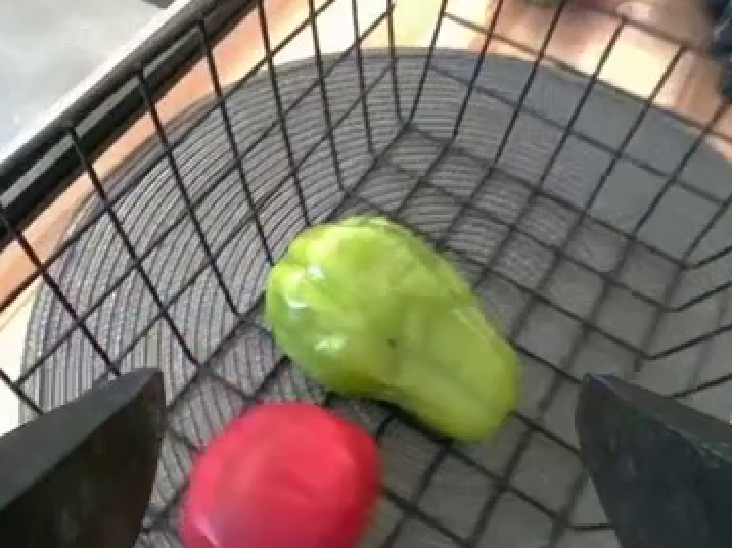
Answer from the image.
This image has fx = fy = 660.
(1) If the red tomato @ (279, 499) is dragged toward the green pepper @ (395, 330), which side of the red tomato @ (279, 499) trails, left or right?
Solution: Left.
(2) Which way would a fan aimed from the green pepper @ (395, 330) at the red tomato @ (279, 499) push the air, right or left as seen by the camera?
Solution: Left.
